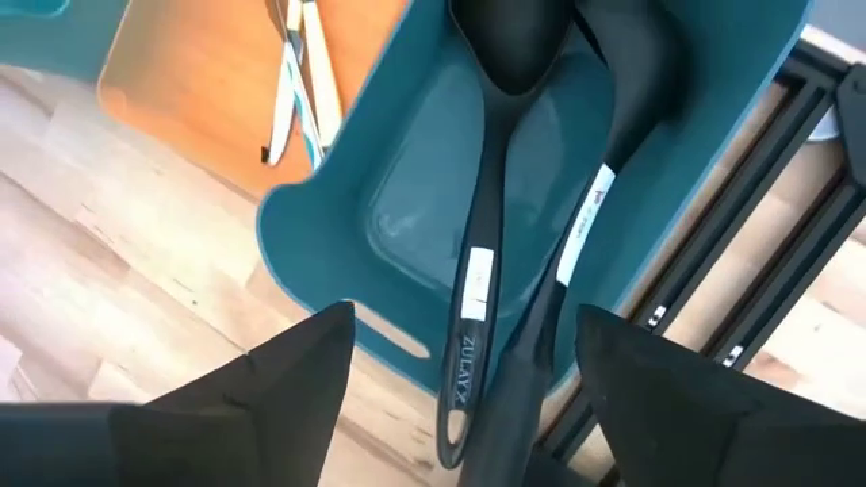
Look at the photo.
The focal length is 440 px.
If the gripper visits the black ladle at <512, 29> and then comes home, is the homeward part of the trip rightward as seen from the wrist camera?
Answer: No
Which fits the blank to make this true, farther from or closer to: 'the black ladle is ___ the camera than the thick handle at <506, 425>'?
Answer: Farther from
